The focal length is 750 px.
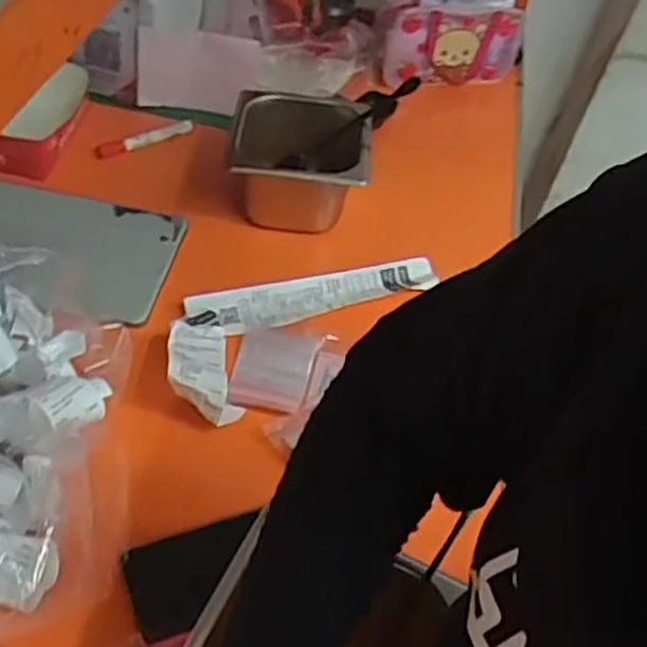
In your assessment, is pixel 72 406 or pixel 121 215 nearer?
pixel 72 406

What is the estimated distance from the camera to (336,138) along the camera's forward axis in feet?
3.17

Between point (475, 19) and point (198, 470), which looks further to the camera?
point (475, 19)

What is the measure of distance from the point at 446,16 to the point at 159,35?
437 millimetres

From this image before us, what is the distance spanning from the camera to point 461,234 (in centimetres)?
159.7

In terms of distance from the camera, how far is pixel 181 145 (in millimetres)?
1029

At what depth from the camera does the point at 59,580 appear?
0.55 m

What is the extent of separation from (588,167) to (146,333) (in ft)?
3.79

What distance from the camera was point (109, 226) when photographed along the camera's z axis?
0.89m

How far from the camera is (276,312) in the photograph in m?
0.83

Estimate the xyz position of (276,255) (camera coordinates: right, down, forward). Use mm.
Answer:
(-90, -128, 1431)

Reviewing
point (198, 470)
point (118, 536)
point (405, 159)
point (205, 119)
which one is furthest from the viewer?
point (405, 159)

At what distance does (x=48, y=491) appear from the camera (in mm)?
588

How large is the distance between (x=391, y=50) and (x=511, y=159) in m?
0.41

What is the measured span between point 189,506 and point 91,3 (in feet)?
1.29

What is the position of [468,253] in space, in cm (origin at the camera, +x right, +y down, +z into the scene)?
(30.5, -14.7, 163.8)

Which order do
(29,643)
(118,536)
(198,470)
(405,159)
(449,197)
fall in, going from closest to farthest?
(29,643) < (118,536) < (198,470) < (405,159) < (449,197)

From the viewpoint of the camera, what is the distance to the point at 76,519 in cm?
58.4

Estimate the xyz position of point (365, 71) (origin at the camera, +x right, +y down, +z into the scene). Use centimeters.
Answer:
(6.1, -37.6, 115.5)

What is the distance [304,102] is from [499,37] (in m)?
0.42

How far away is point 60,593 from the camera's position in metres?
0.55

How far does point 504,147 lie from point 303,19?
0.47 meters

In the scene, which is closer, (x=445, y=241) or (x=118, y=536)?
(x=118, y=536)
